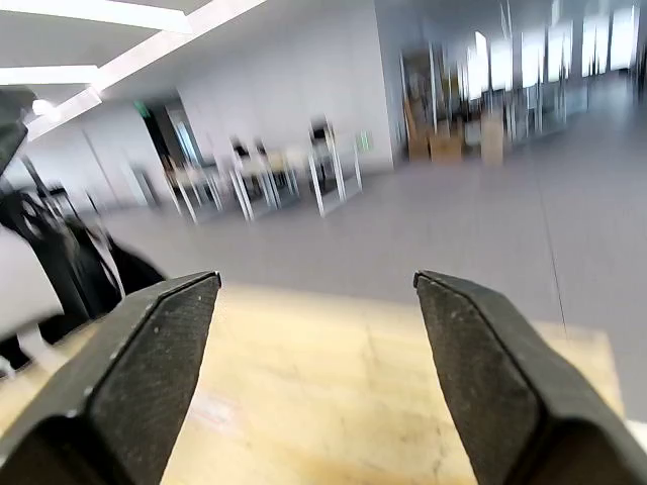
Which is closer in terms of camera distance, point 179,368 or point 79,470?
point 79,470

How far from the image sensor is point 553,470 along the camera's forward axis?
0.05 m

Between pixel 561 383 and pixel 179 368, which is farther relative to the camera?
pixel 179 368

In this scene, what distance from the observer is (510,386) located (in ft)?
0.19

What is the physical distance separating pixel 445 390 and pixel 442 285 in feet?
0.09

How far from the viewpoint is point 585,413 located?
0.05 meters

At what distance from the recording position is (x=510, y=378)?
0.06m

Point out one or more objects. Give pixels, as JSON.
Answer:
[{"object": "seat board", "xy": [334, 394]}]

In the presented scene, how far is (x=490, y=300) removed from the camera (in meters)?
0.07

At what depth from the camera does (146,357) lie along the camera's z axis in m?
0.06

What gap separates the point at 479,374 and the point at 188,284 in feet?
0.24

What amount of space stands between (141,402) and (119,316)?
1.9cm

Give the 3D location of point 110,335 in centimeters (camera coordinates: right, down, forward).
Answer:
(-4.2, 1.5, 6.2)

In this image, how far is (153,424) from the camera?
6.6cm

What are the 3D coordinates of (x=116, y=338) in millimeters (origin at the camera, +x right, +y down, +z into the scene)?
(-40, 15, 61)

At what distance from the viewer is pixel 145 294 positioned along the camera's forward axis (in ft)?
0.24

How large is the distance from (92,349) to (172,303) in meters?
0.02
